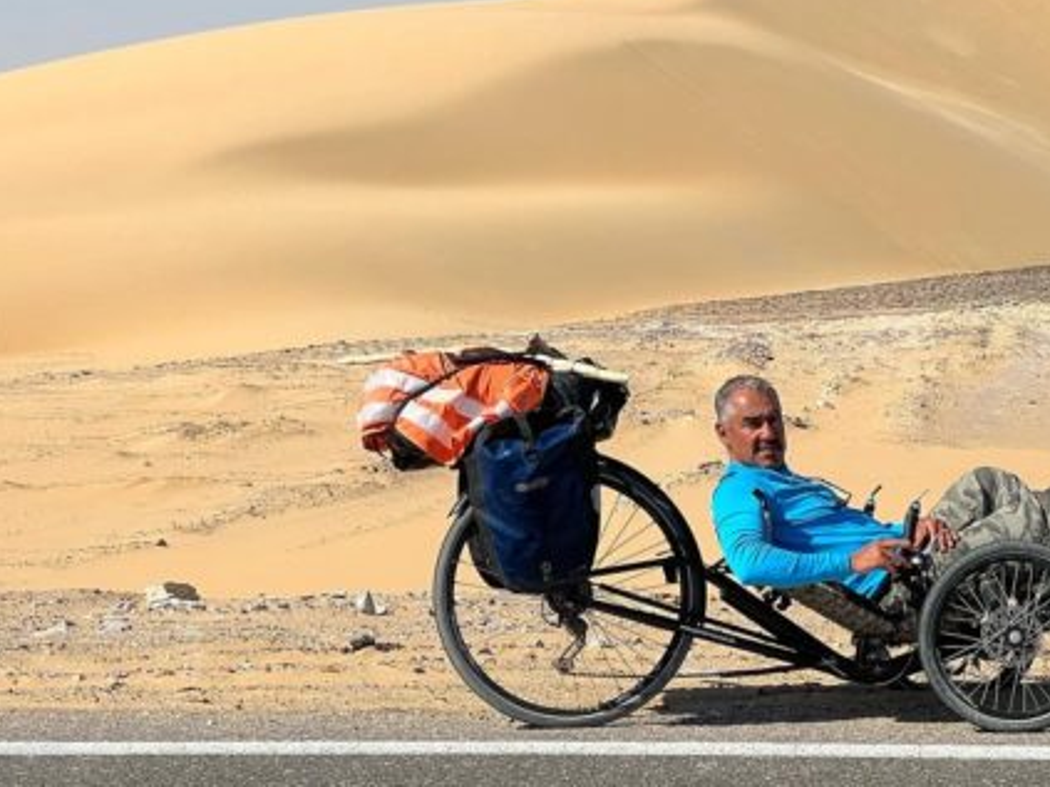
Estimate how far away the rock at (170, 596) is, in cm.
1012.9
